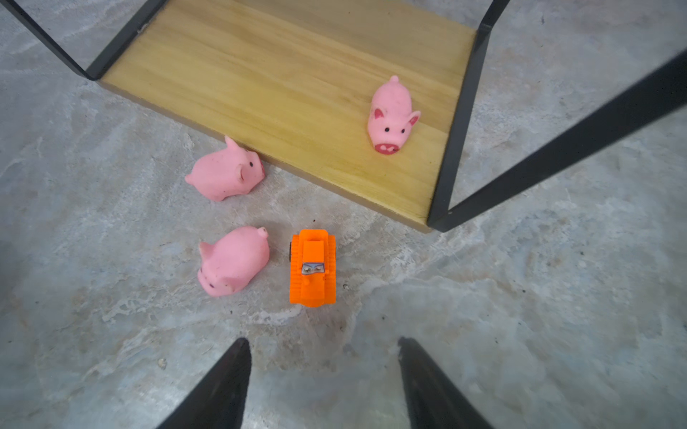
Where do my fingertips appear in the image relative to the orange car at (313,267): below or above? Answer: below
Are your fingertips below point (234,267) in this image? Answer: yes
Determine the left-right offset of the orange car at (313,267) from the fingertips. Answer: left 0.2 inches
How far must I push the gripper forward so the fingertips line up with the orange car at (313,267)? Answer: 2.0 inches
